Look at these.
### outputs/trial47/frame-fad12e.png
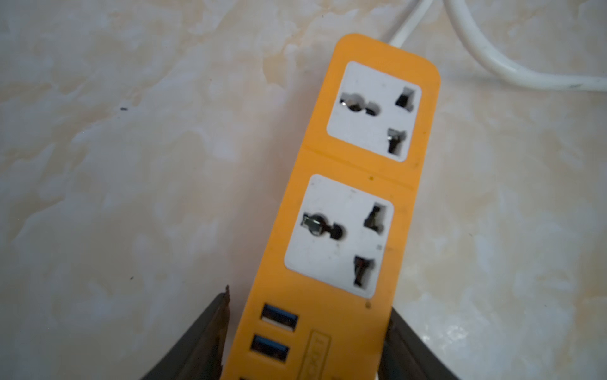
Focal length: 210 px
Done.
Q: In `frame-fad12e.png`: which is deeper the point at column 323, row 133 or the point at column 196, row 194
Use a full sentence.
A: Given the point at column 323, row 133 and the point at column 196, row 194, the farther one from the lens is the point at column 196, row 194.
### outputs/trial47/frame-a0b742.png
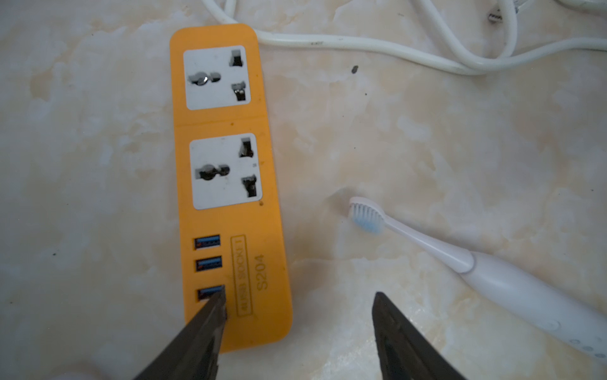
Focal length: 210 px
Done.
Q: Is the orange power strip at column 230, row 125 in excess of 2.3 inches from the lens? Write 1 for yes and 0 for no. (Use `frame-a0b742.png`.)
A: 1
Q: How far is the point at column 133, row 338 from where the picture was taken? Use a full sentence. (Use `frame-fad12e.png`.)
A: Measured from the camera, the point at column 133, row 338 is 3.7 inches away.
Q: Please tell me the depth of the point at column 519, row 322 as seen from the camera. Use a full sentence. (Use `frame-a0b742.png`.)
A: The camera's distance to the point at column 519, row 322 comes out to 5.3 inches.
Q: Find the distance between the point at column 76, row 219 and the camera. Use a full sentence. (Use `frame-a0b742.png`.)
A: The distance between the lens and the point at column 76, row 219 is 5.0 inches.
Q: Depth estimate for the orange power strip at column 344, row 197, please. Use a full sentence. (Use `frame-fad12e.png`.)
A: The distance from the camera to the orange power strip at column 344, row 197 is 3.0 inches.
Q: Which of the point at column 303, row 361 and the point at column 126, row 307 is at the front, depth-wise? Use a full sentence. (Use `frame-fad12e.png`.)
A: Of the point at column 303, row 361 and the point at column 126, row 307, the shallower in depth is the point at column 303, row 361.
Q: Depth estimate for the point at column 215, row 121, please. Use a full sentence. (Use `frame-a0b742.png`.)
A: Looking through the camera, the point at column 215, row 121 is about 4.3 inches away.
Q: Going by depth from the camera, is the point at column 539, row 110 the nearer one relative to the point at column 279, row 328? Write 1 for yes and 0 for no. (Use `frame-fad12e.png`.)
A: 0
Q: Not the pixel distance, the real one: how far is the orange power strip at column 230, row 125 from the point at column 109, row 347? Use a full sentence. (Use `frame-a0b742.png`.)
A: Between the orange power strip at column 230, row 125 and the point at column 109, row 347, the distance is 5.2 inches.
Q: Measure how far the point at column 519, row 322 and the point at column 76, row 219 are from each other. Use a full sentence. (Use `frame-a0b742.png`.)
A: Taking depth into account, the point at column 519, row 322 and the point at column 76, row 219 are 11.0 inches apart.
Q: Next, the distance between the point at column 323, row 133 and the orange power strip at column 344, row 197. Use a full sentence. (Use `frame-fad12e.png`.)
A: The Euclidean distance from the point at column 323, row 133 to the orange power strip at column 344, row 197 measures 1.0 inches.
